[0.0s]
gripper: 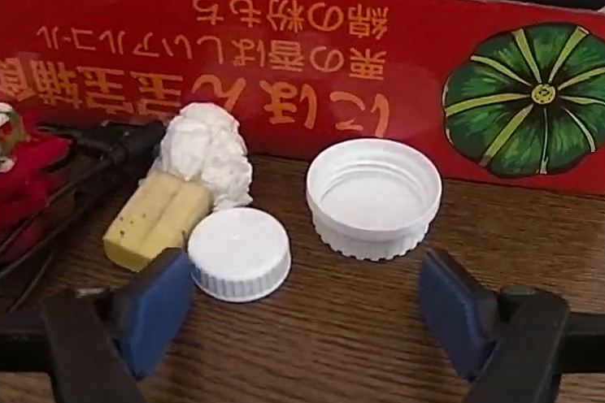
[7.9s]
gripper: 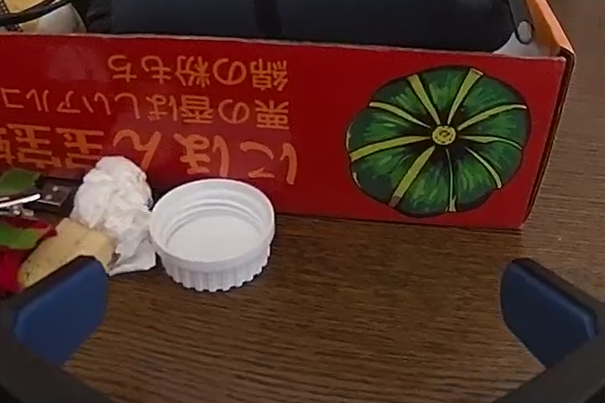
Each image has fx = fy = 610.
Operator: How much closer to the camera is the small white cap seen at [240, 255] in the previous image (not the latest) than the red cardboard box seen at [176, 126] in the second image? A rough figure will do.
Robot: 32 mm
